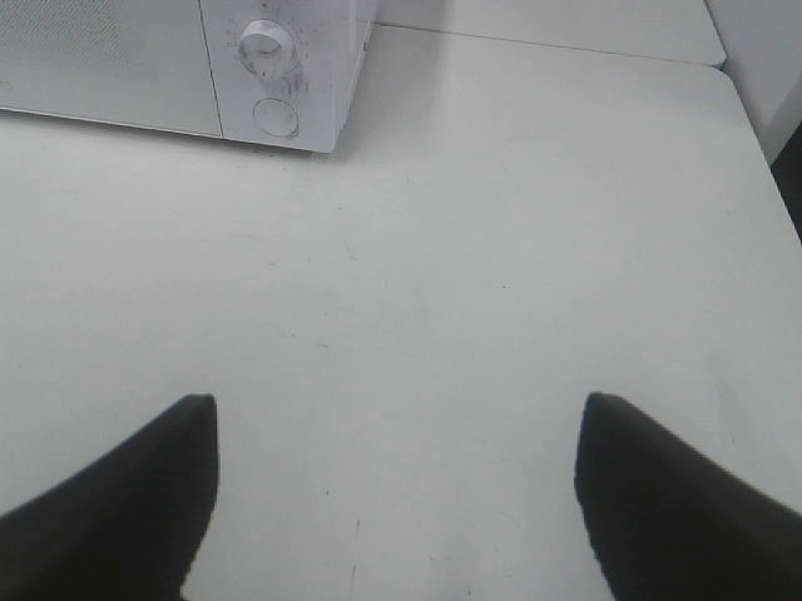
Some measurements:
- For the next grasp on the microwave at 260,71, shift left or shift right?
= left
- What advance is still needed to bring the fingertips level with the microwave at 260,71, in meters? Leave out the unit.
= 0.369
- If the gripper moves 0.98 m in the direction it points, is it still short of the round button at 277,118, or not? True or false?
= false
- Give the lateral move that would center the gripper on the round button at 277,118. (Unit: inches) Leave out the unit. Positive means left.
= +3.5
